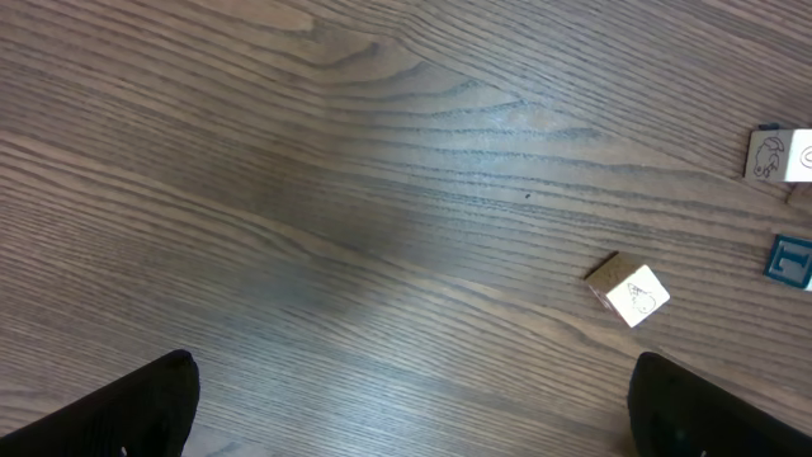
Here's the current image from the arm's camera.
Prompt: Where does the pale block at (x=631, y=292) sit, left or right, with respect to the gripper?
Response: right

Prompt: How far ahead of the fingertips, along the gripper's axis, is the pale block at (x=631, y=292) (centimetres)? Leave out the unit.
Response: 13.6

